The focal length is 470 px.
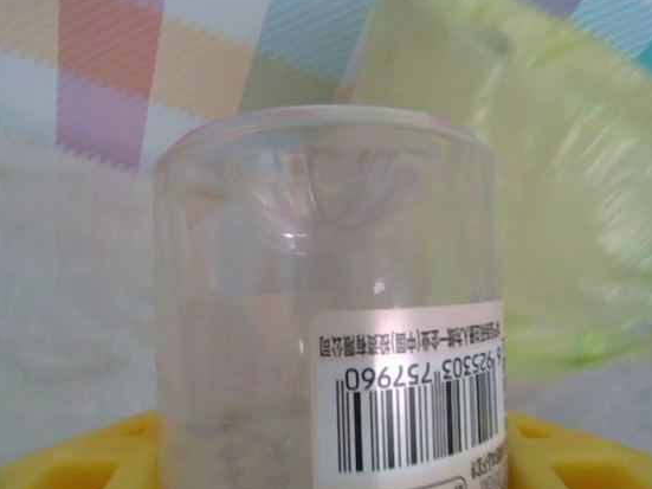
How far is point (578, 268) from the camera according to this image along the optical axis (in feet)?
0.619

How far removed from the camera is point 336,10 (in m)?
0.428

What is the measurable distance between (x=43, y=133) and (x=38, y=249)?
171 mm

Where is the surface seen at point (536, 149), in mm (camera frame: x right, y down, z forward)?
(83, -37, 182)

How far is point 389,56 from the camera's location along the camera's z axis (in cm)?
23.9

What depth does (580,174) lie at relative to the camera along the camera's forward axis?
0.175 meters

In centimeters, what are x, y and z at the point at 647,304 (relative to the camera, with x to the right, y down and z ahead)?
(12.9, 2.4, 18.2)

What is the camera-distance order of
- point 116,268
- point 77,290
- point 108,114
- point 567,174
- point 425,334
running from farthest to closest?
1. point 108,114
2. point 116,268
3. point 77,290
4. point 567,174
5. point 425,334

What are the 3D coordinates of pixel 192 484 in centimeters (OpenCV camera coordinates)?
(-1.8, 3.2, 6.1)

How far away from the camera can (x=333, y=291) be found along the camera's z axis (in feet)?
0.177

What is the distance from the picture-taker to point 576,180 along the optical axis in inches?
6.96

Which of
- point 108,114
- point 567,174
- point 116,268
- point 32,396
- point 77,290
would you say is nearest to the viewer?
point 567,174

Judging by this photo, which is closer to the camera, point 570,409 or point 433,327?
point 433,327

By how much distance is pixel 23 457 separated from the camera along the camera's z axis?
0.281 m

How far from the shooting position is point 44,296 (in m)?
0.365

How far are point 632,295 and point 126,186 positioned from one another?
0.461 m

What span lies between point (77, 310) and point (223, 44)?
0.899 feet

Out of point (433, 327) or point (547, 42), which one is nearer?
point (433, 327)

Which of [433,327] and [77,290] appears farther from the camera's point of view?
[77,290]

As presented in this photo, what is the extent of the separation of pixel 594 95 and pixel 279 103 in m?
0.289

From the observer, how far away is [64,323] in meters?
0.354

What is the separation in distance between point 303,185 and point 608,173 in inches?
6.21

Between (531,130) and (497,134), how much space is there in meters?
0.014
